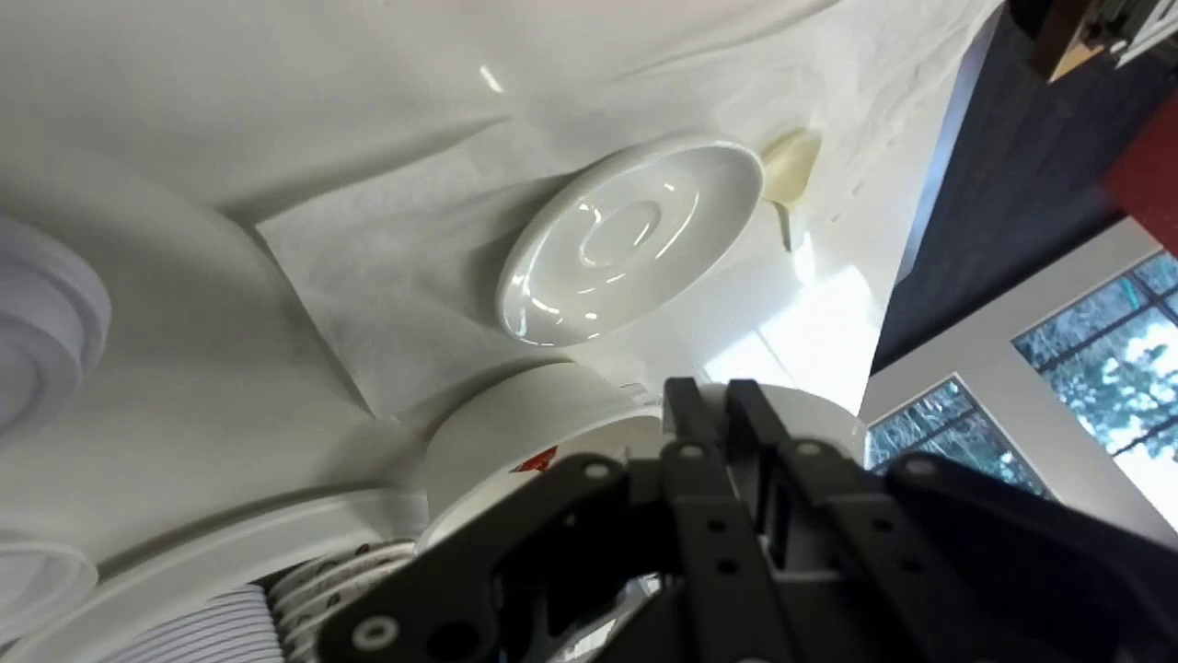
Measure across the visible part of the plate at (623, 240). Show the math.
Real size ≈ 11.4 cm
Edge pixels: (507, 330), (743, 146)
Apparent size = √((743 − 507)² + (330 − 146)²) = 299 px
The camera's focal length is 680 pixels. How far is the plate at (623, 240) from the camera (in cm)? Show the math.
Distance from the camera = focal length × real size ÷ apparent size = 680 × 11.4 ÷ 299 = 25.9 cm
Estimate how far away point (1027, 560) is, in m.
0.102
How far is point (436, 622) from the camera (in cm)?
8.6
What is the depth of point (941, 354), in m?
4.600
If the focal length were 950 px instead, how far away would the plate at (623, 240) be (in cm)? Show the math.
Distance from the camera = focal length × real size ÷ apparent size = 950 × 11.4 ÷ 299 = 36.2 cm
